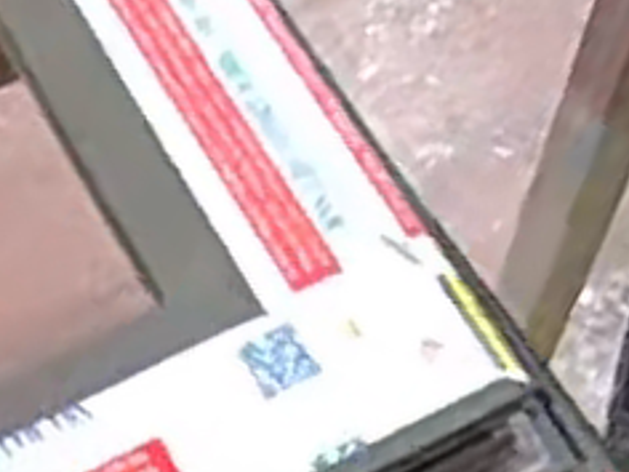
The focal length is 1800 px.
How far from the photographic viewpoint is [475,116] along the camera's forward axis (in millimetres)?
1637

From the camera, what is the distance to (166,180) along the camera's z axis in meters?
0.51

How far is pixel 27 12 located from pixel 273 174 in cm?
9.4

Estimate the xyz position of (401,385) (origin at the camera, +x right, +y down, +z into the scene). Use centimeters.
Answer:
(2.3, 3.9, 47.7)

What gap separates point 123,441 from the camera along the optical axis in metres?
0.47

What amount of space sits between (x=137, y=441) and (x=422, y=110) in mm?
1188

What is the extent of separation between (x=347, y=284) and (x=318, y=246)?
0.01m

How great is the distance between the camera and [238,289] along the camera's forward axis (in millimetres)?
491

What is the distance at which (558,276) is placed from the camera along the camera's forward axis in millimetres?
1072

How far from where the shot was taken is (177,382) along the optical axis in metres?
0.47

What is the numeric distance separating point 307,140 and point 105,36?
0.07 metres

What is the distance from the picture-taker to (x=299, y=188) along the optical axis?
50.5 centimetres

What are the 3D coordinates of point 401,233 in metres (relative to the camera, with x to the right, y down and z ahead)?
(0.024, -0.001, 0.500)

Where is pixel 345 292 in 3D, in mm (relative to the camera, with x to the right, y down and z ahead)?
(8, 15, 491)

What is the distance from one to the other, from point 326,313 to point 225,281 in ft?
0.10

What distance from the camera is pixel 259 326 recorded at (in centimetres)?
48.6

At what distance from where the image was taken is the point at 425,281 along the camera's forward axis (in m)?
0.49
